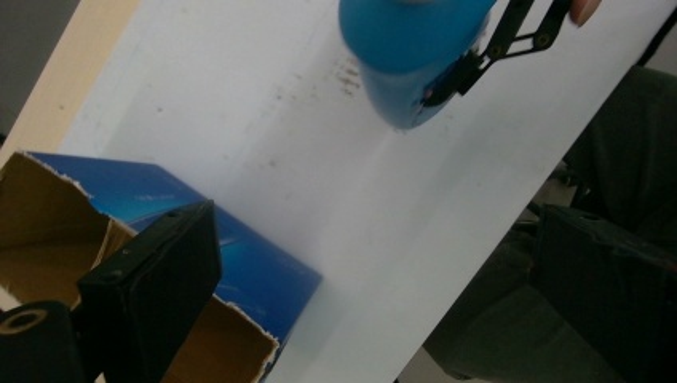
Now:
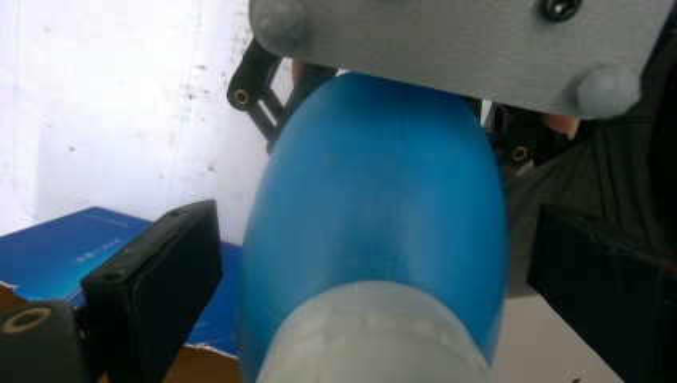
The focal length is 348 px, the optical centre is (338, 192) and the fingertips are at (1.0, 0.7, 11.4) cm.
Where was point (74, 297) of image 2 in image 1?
[134, 224]
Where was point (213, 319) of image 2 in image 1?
[242, 286]
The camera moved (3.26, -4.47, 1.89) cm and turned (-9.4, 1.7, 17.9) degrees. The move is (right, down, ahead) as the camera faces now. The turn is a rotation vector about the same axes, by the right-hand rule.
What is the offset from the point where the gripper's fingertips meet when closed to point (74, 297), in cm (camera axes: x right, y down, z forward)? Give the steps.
In image 1: (134, 224)
Lens distortion: small
With the camera's turn undone = (134, 224) rotated by (9.4, -1.7, -17.9) degrees = (135, 231)
Parallax in y = 231 - 297 = -66 px
Pixels from centre = 231 - 192 = 39 px
Depth = (focal length * move down - pixels from centre * move ahead) / parallax = (348 * (-4.47) - 39 * 1.89) / (-66) = (-1555.56 - 73.71) / (-66) = -1629.27 / (-66) = 24.7 cm
Right of the camera ~ -19.0 cm
Down from the camera ~ 7.6 cm
Offset = (right, down, depth) - fingertips = (-19.0, 7.6, 24.7) - (1.0, 0.7, 11.4) = (-20.0, 6.9, 13.3) cm
Between the fingers? no
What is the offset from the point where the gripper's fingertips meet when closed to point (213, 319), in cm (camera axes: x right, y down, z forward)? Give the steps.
In image 1: (242, 286)
Lens distortion: small
With the camera's turn undone = (242, 286) rotated by (9.4, -1.7, -17.9) degrees = (259, 254)
Parallax in y = 254 - 319 = -65 px
Pixels from centre = 254 - 192 = 62 px
Depth = (focal length * move down - pixels from centre * move ahead) / parallax = (348 * (-4.47) - 62 * 1.89) / (-65) = (-1555.56 - 117.18) / (-65) = -1672.74 / (-65) = 25.7 cm
Right of the camera ~ -9.4 cm
Down from the camera ~ 9.6 cm
Offset = (right, down, depth) - fingertips = (-9.4, 9.6, 25.7) - (1.0, 0.7, 11.4) = (-10.4, 8.9, 14.3) cm
Between the fingers? no
